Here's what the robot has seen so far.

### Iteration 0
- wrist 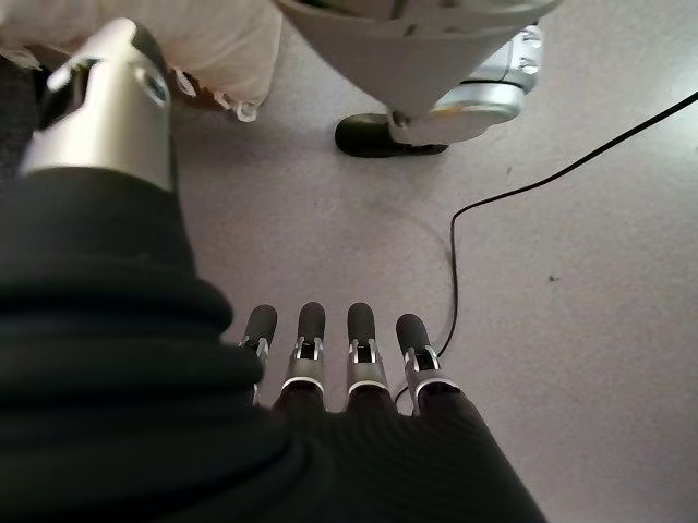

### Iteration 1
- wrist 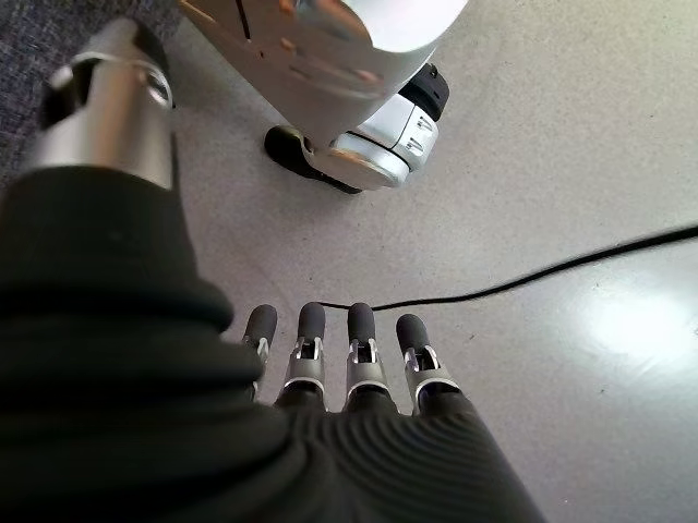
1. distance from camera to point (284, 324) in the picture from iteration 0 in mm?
666
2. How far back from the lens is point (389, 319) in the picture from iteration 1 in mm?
629
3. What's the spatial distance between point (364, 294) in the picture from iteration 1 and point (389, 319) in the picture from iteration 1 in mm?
65
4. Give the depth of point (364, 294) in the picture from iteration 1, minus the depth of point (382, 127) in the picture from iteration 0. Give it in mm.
97
